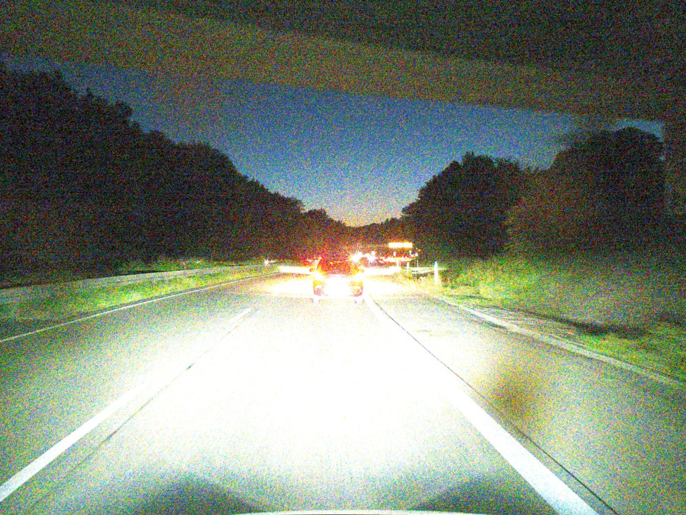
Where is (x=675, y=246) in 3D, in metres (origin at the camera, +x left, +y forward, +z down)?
(-10.81, 22.65, -0.35)

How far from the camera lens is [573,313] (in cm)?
2161

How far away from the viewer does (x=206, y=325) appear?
597 inches

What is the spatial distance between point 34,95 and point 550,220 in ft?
172

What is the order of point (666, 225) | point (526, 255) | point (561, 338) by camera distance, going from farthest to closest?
point (526, 255) > point (666, 225) > point (561, 338)

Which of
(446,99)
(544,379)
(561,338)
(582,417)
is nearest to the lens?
(582,417)

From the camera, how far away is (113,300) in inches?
807

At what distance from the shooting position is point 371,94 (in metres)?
18.9

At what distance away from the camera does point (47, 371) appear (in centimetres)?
915

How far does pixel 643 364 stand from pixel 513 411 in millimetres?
4103

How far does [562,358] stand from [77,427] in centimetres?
778

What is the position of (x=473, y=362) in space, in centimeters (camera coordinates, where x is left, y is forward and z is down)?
(-196, 1050, 151)

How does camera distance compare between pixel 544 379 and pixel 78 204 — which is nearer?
pixel 544 379

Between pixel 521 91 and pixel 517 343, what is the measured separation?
26.1ft

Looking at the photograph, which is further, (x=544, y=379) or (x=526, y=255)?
(x=526, y=255)

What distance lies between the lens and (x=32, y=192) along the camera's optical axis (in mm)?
59196

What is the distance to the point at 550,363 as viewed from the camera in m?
10.6

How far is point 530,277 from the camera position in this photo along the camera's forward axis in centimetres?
2717

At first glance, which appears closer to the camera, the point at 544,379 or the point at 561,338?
the point at 544,379

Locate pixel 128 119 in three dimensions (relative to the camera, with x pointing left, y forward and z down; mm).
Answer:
(24072, 77366, -14734)

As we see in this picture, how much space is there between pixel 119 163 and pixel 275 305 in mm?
50611

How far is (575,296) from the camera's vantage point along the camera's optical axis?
77.1 ft

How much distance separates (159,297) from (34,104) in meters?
46.4
